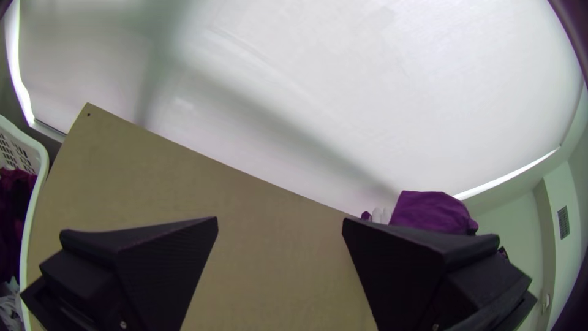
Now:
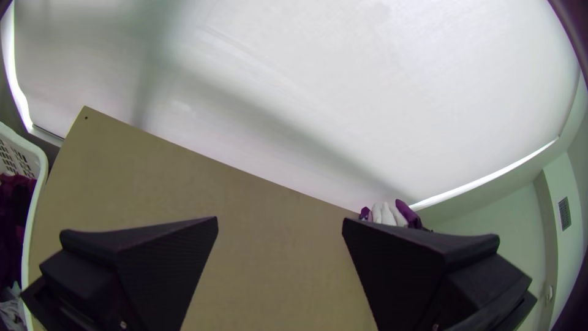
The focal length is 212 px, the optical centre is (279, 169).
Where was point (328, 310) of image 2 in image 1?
[326, 313]
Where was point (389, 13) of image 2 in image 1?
[395, 18]
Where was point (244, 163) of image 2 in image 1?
[246, 164]
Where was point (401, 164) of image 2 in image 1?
[402, 169]
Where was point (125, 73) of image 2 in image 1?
[129, 70]
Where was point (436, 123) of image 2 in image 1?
[438, 129]
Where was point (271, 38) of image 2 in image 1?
[277, 40]
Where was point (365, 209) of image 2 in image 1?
[365, 213]
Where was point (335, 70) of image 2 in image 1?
[340, 74]
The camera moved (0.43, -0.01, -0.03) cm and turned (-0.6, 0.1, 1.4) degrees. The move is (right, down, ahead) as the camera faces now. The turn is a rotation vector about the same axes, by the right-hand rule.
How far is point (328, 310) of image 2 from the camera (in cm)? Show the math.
In image 1: (326, 313)
Lens distortion: too large to triangulate
Depth ~ 50.4 cm
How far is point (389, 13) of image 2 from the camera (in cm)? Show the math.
In image 1: (395, 18)
Lens distortion: too large to triangulate
Depth ~ 23.1 cm
